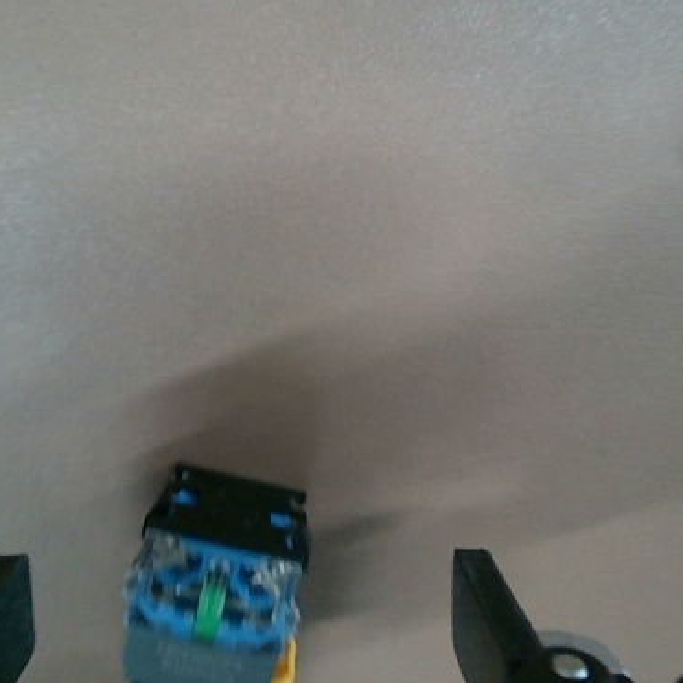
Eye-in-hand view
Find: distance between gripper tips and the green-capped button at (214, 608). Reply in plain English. The gap is 0.7 inches.
